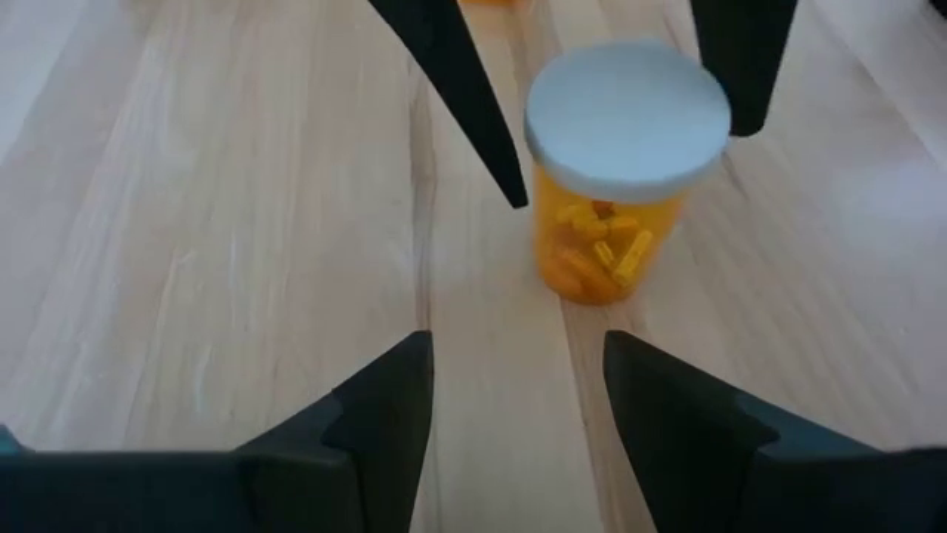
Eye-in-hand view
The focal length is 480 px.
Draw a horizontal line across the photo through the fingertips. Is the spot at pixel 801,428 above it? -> no
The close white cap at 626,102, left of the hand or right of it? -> right
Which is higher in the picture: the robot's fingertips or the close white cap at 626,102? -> the close white cap at 626,102
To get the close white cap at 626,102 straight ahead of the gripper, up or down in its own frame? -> up
